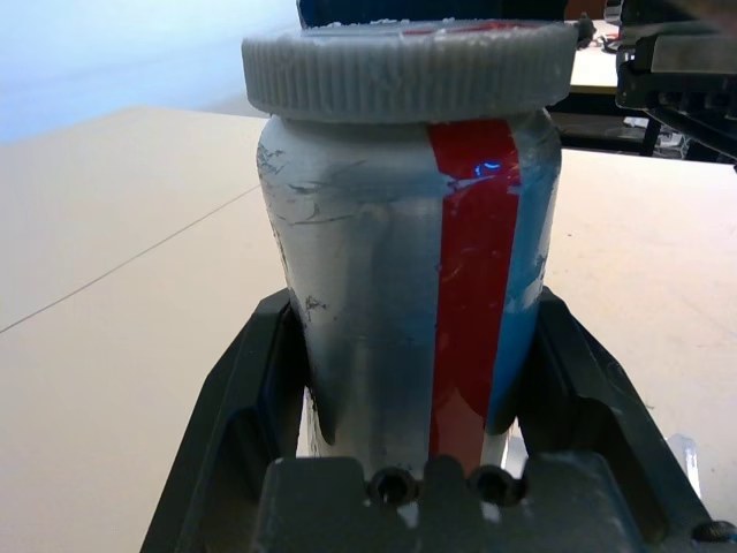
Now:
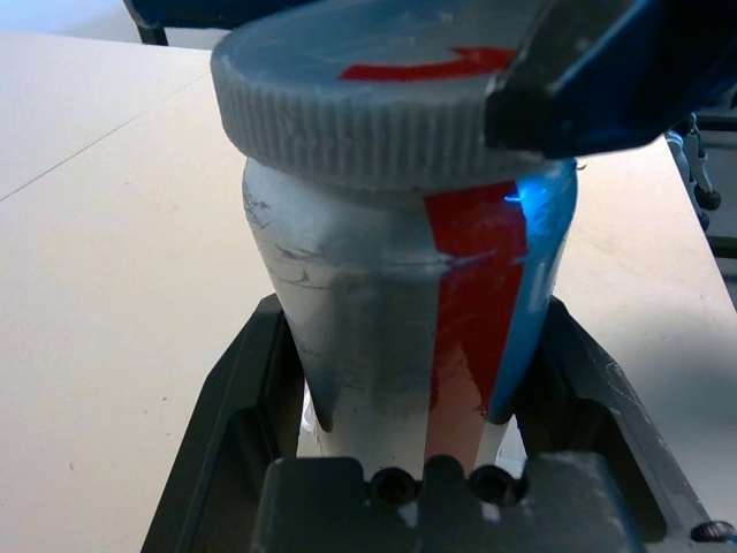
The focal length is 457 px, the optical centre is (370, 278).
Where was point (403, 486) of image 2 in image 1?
on the gripper
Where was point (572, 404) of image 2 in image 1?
on the gripper
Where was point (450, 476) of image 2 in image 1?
on the gripper
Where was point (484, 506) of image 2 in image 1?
on the gripper
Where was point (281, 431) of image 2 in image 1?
on the gripper
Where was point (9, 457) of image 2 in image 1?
[122, 504]
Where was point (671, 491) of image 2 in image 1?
on the gripper
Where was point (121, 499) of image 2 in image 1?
out of view
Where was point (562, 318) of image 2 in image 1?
on the gripper
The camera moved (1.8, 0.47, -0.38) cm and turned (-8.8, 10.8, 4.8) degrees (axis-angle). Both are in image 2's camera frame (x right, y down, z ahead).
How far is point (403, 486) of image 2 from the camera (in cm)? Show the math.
In image 1: it moves with the camera, so can't triangulate
Estimated depth ≈ 6.0 cm
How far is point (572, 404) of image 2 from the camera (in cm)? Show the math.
In image 1: it moves with the camera, so can't triangulate
Estimated depth ≈ 7.6 cm
